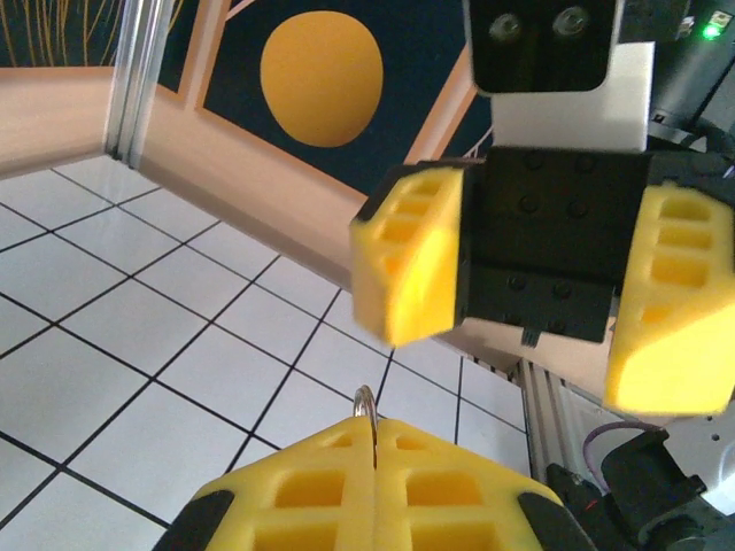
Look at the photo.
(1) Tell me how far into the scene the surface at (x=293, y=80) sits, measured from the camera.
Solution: approx. 63.9 cm
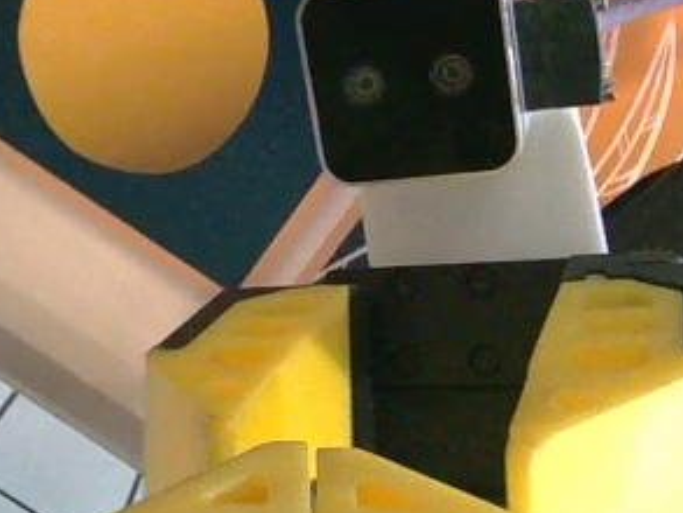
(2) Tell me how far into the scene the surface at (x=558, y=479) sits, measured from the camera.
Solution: approx. 10.5 cm
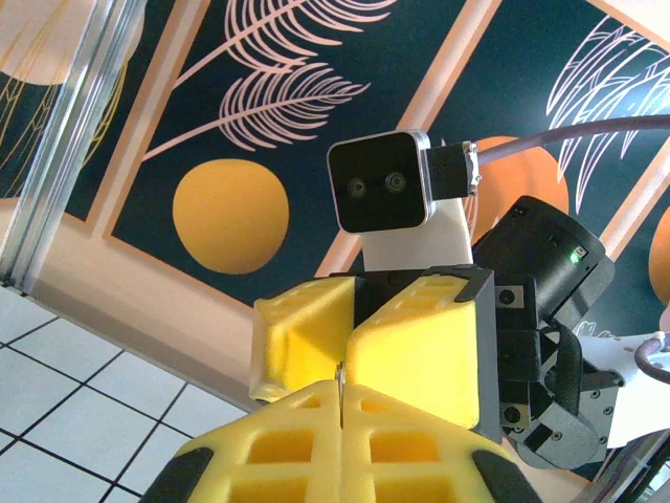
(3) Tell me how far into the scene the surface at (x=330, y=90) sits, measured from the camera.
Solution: approx. 58.7 cm
